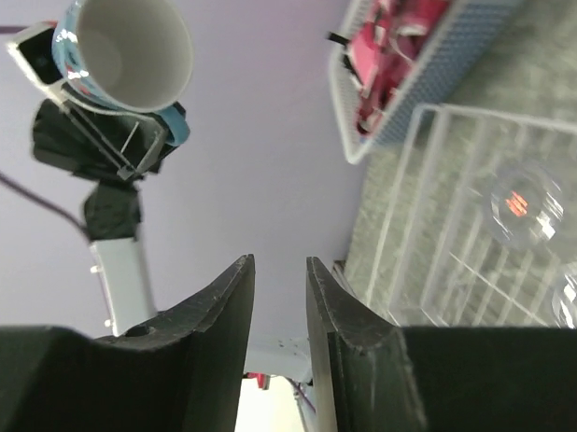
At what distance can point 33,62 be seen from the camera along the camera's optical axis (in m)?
0.33

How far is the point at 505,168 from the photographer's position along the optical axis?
278mm

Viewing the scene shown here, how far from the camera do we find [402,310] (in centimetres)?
63.8

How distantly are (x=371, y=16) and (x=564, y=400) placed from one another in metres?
0.68

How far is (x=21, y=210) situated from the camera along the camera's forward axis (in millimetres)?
730

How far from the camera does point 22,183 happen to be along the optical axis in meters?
0.71

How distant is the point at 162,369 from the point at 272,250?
847mm

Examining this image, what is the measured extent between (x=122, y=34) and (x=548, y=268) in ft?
1.45

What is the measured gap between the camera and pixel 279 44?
0.70 m

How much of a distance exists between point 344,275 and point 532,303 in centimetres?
52.1

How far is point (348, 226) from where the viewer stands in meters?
0.91

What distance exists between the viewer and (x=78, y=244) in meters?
0.79

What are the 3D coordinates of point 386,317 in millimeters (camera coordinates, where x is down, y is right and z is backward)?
(193, 185, -693)

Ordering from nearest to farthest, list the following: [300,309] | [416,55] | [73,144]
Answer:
[73,144], [416,55], [300,309]

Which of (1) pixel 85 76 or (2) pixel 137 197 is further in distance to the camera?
(2) pixel 137 197

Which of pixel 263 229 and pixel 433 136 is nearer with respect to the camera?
pixel 433 136

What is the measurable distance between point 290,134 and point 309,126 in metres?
0.04

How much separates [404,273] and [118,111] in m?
0.51

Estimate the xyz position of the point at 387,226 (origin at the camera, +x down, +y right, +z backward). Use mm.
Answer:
(20, 188, -698)

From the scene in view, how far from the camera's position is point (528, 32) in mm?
411

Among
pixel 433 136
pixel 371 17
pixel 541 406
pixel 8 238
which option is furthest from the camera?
pixel 8 238

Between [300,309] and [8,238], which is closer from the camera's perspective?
[8,238]

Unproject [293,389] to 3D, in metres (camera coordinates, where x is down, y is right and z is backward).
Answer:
(0.597, 0.018, -1.254)
